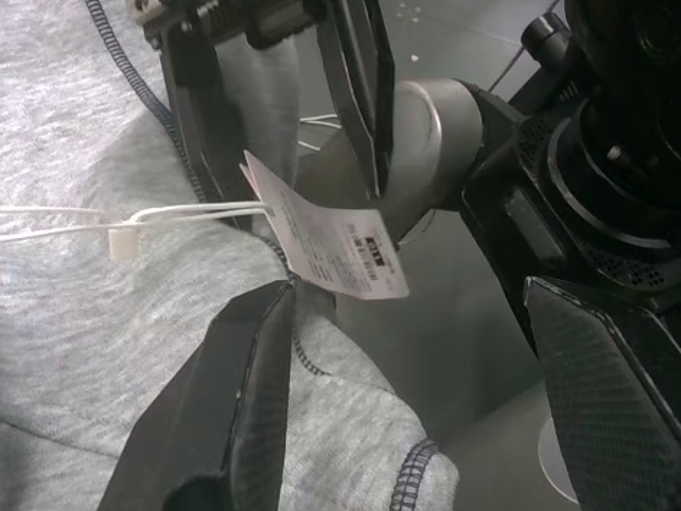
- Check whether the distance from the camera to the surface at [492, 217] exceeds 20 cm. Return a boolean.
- true
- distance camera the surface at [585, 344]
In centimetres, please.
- Depth: 8 cm.
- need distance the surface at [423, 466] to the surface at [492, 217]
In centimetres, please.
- Close to 23 cm.
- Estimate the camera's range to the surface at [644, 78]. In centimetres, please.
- Roughly 21 cm.
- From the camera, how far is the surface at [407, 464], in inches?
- Somewhere near 6 in.
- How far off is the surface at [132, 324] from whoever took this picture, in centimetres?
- Its depth is about 18 cm.
